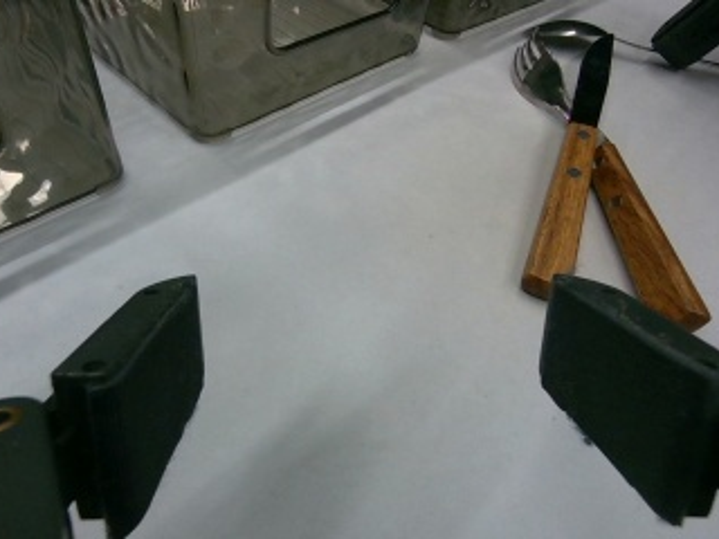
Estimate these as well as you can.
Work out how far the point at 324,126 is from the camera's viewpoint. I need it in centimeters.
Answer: Roughly 22.8 centimeters.
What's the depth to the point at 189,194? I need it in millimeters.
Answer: Maybe 189 millimeters.
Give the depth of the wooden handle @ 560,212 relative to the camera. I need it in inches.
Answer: I'd say 7.5 inches.
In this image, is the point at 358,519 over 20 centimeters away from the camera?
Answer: No.
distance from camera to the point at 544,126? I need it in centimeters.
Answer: Approximately 25.2 centimeters.
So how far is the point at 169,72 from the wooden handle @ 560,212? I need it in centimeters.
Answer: 16.5 centimeters or so.
